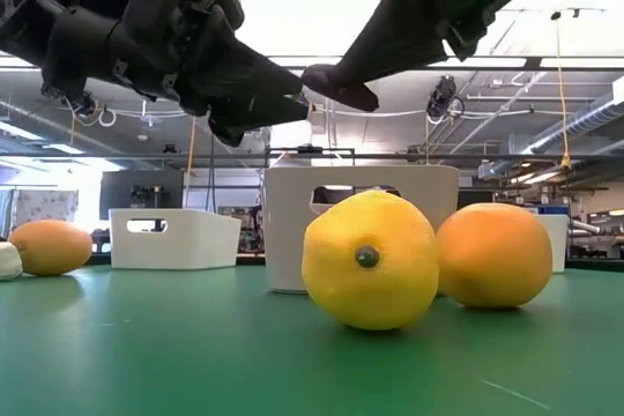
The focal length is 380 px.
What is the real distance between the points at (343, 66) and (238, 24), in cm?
14.9
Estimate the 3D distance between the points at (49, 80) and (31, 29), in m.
0.047
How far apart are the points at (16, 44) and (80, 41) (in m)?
0.067
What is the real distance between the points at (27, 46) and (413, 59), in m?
0.318
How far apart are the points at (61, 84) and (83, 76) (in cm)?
2.4
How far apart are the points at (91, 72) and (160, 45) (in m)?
0.129
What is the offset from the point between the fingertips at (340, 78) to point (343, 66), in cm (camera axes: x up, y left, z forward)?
0.5, -0.2, -1.0
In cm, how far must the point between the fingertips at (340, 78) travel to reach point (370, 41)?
3.6
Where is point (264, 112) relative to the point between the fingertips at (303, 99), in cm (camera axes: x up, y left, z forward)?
-0.4, 3.8, 2.7
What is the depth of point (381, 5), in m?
0.230
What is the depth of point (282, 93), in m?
0.288
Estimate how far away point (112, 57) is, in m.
0.297
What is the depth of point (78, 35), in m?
0.297
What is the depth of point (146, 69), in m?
0.296
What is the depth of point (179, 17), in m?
0.247
